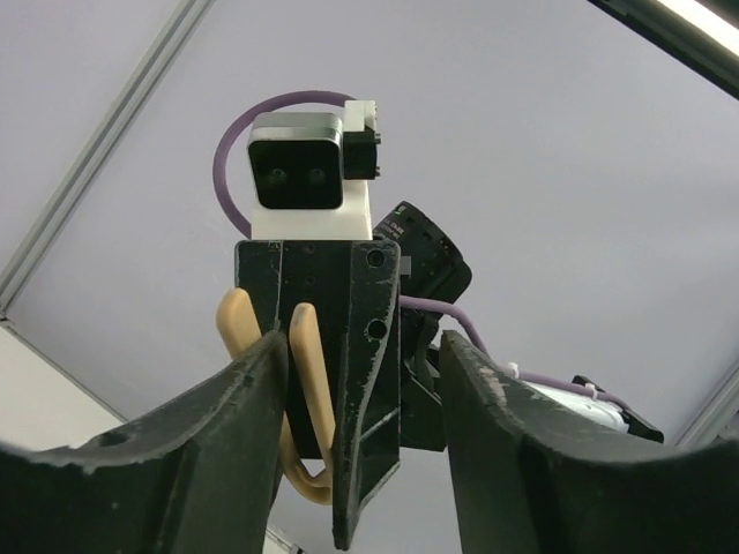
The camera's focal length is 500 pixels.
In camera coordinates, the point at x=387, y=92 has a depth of 30.9 inches.
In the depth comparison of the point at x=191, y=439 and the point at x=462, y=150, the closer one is the point at x=191, y=439.
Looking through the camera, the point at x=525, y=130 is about 30.2 inches away.
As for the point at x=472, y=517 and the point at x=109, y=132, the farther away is the point at x=109, y=132.
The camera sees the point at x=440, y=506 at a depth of 31.5 inches.
